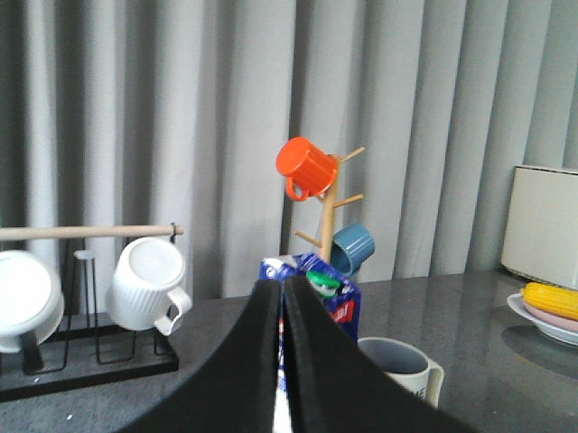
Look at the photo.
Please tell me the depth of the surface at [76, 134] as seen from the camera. 26.0 inches
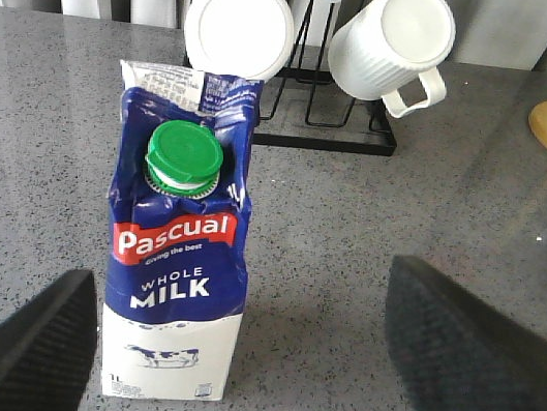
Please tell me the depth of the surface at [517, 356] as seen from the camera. 2.9 inches
